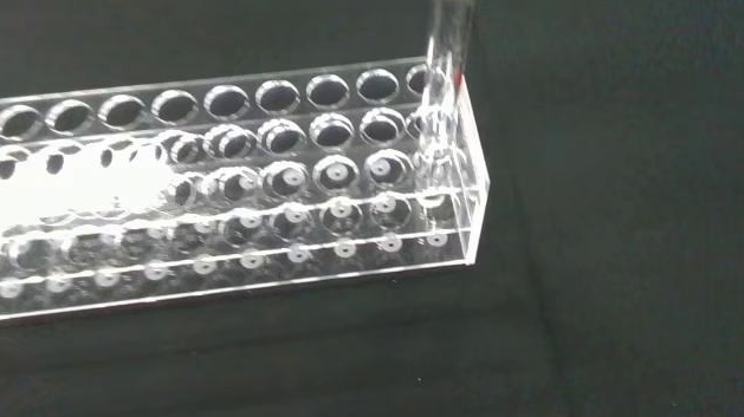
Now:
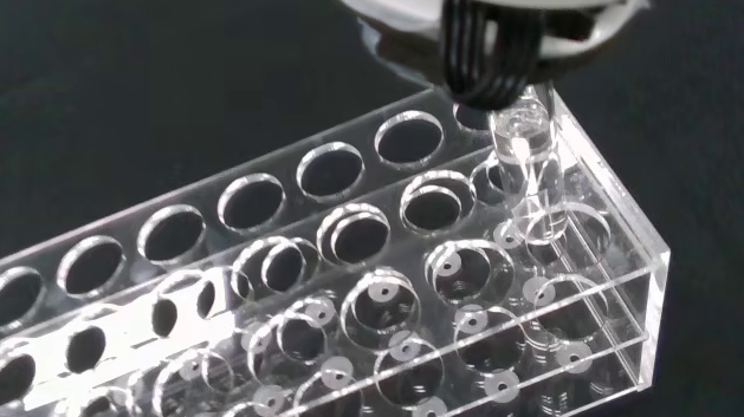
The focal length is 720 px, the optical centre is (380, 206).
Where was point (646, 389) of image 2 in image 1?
[470, 264]
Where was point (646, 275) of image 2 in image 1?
[477, 191]
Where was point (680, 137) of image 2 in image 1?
[549, 124]
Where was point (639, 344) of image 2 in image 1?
[469, 232]
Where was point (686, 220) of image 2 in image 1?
[531, 176]
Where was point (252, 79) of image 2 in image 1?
[280, 0]
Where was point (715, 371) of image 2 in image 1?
[512, 262]
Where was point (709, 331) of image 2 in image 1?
[517, 241]
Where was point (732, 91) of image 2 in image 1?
[592, 104]
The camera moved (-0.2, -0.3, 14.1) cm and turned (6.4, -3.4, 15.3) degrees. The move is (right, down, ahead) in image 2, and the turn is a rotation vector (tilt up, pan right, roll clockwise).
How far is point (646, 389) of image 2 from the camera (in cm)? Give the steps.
Same point in image 1: (470, 264)
Lens distortion: small
Corrected for the turn = (470, 264) rotated by (-6.4, 3.4, -15.3) degrees = (538, 314)
Shift in x = 538 − 646 = -108 px
Pixels from centre = 538 − 380 = 158 px
Depth = (focal length × move right − pixels from centre × move ahead) / shift = (720 × (-0.2) − 158 × 14.1) / (-108) = (-144 − 2227.8) / (-108) = -2371.8 / (-108) = 22.0 cm
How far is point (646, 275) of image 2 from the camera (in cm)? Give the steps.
Same point in image 1: (477, 191)
Lens distortion: small
Corrected for the turn = (477, 191) rotated by (-6.4, 3.4, -15.3) degrees = (524, 240)
Shift in x = 524 − 646 = -122 px
Pixels from centre = 524 − 380 = 144 px
Depth = (focal length × move right − pixels from centre × move ahead) / shift = (720 × (-0.2) − 144 × 14.1) / (-122) = (-144 − 2030.4) / (-122) = -2174.4 / (-122) = 17.8 cm
